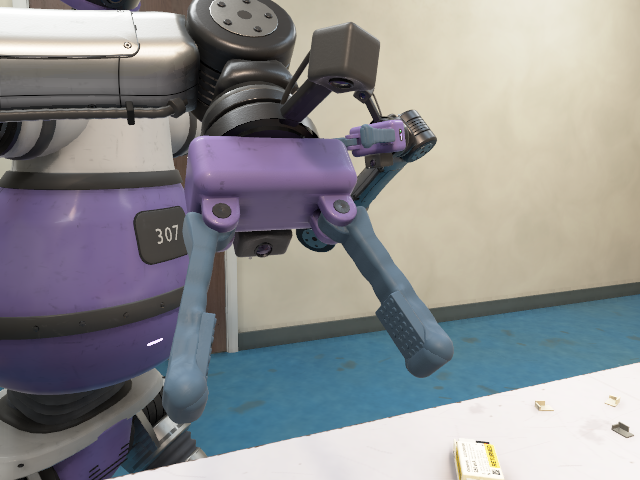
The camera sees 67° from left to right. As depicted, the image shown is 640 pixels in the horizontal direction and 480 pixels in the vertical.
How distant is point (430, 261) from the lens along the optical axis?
9.841 ft

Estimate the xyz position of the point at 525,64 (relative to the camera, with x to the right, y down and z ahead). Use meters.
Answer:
(1.271, -1.086, 3.017)

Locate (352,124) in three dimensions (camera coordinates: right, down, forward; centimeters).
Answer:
(17.6, -62.6, 264.5)

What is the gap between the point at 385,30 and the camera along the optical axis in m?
2.624

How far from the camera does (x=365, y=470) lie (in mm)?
465

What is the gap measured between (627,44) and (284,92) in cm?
391.4

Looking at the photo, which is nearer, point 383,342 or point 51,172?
point 51,172

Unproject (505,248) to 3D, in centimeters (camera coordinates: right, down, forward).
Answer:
(122.2, 5.6, 321.3)

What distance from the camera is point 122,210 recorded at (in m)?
0.689

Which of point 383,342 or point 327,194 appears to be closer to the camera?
point 327,194

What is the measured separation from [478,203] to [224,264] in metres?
1.627

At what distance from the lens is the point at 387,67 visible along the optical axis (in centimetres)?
266.6

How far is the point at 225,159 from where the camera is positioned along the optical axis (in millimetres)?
240

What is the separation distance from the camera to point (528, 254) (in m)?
3.300

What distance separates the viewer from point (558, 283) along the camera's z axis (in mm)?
3457

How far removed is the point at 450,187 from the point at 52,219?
260.2 cm

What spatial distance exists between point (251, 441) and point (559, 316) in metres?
2.360

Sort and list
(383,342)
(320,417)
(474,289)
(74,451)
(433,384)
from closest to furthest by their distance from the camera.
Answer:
(74,451)
(320,417)
(433,384)
(383,342)
(474,289)

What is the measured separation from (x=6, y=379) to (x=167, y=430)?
0.415 m

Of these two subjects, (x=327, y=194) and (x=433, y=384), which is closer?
(x=327, y=194)

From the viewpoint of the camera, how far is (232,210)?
23.9 cm

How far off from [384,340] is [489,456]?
7.806 ft

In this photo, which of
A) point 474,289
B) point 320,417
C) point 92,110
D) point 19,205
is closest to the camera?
point 92,110
